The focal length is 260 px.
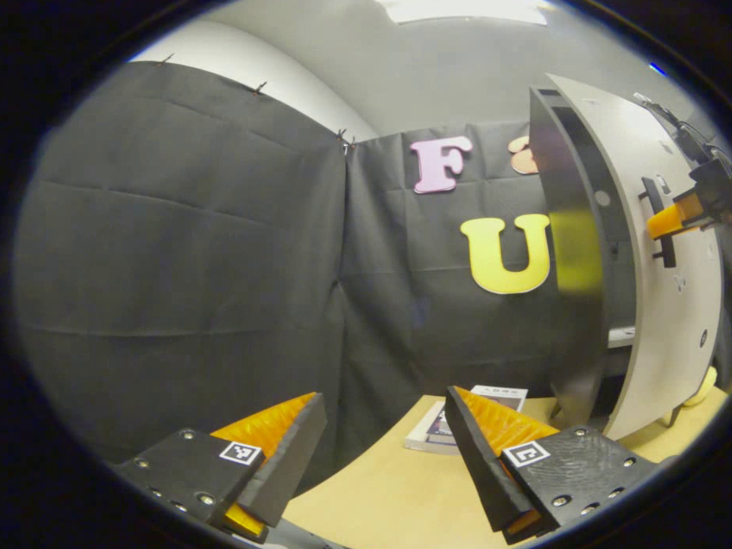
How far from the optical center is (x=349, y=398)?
99.5cm

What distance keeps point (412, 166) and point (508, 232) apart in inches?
21.71

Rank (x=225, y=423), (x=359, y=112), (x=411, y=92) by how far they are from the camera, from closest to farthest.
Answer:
(x=225, y=423) → (x=411, y=92) → (x=359, y=112)

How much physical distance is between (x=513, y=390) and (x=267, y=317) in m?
0.803

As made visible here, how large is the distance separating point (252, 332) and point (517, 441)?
2.528 ft

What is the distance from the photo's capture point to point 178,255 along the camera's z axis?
1.777 feet

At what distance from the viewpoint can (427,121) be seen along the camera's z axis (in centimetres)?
228.4

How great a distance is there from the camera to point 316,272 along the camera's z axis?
967mm

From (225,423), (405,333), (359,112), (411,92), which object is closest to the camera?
(225,423)

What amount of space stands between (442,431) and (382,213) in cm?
94.2

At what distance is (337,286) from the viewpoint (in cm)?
106.1

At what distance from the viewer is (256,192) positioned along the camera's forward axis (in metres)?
0.778

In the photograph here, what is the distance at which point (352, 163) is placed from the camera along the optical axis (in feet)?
3.907

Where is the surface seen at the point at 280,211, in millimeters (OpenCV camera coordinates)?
(-317, -260, 864)

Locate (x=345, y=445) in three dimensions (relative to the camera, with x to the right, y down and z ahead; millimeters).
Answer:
(-115, 914, 934)

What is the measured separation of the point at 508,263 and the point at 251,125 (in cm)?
114.4

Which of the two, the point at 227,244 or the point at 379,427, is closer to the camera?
the point at 227,244

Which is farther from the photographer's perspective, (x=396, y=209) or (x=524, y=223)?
(x=396, y=209)

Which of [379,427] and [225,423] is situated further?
[379,427]

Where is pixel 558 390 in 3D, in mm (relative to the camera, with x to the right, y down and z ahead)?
(493, 345, 444)

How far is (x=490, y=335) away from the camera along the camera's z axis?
0.794 metres

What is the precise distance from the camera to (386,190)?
1074 millimetres

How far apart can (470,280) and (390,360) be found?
1.599 ft
